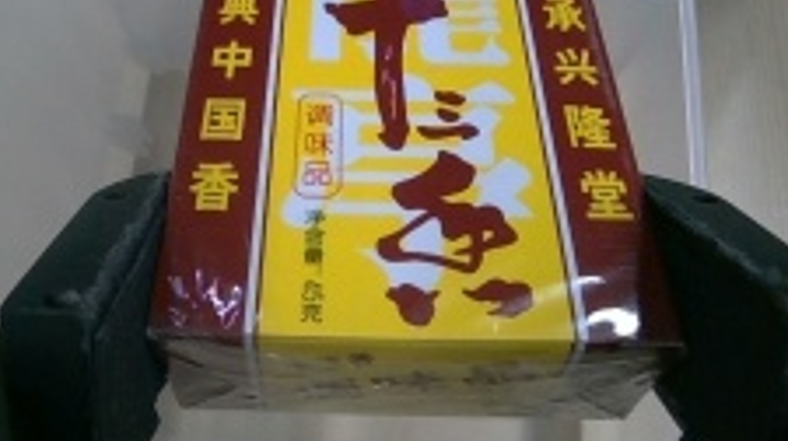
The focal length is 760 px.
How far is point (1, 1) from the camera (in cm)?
14.4
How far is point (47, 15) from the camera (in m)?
0.162
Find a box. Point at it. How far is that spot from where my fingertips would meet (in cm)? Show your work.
Where the fingertips would meet: at (397, 229), depth ~ 11.4 cm
Box: at (401, 250), depth ~ 8.4 cm
Forward = object depth - fingertip depth = 8.4 - 11.4 = -3.0 cm
Right of the fingertips ~ -0.2 cm
Down from the fingertips ~ 0.0 cm
Straight-line distance = sqrt(forward**2 + right**2 + down**2) = sqrt((-3.0)**2 + (-0.2)**2 + 0.0**2) = 3.0 cm
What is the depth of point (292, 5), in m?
0.108
